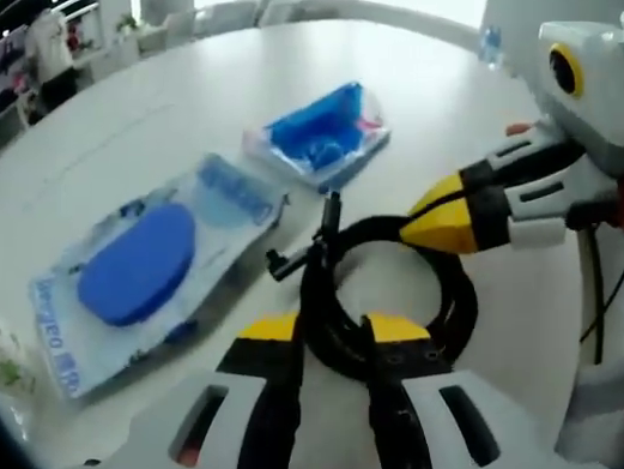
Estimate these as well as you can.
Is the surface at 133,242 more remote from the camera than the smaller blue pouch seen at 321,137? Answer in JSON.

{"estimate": false}

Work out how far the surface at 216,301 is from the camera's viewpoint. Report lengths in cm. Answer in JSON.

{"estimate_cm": 14.2}

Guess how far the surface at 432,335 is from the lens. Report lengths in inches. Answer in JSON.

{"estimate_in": 4.9}

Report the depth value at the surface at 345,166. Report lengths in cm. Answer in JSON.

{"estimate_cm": 20.3}

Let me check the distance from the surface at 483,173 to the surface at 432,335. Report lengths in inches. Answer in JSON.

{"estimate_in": 3.9}

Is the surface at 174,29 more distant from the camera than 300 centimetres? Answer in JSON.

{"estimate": false}

